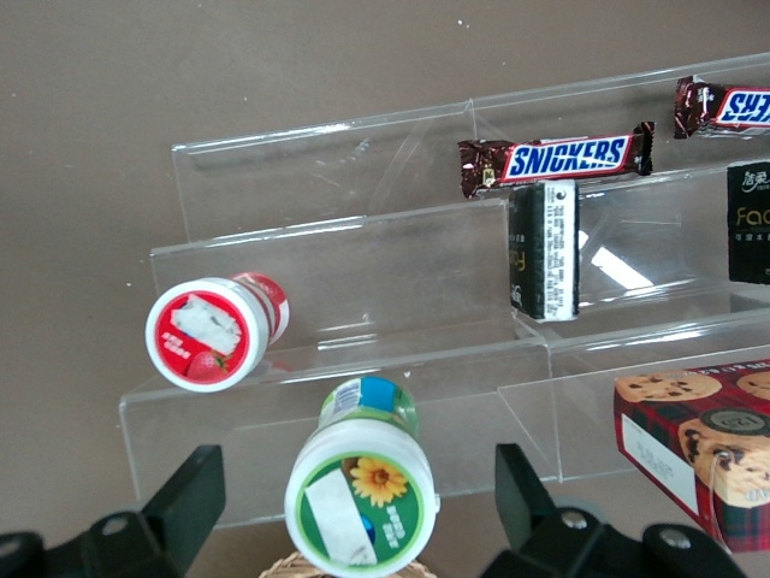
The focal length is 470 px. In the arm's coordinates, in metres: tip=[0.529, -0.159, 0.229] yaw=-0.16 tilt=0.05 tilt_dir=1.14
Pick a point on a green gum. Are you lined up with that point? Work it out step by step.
Green gum: pixel (361, 494)
Spot straight below the gripper: (363, 435)
Gap right in the image ≈ -0.001 m
Gap up in the image ≈ -0.019 m
Image right, in the arm's axes = (cos(yaw), sin(yaw)) = (cos(-0.16), sin(-0.16)) = (0.987, -0.159)
Image up, in the arm's axes = (-sin(yaw), cos(yaw)) = (0.159, 0.987)
Move = gap right × image right + gap up × image up = -0.001 × (0.987, -0.159) + (-0.019) × (0.159, 0.987) = (-0.004, -0.019) m
Goal = tip + move = (0.529, -0.159) + (-0.004, -0.019) = (0.525, -0.178) m
Length of the move = √((-0.004)² + (-0.019)²) = 0.019 m
Lined up (within 0.02 m)? 0.019 < 0.02, so yes
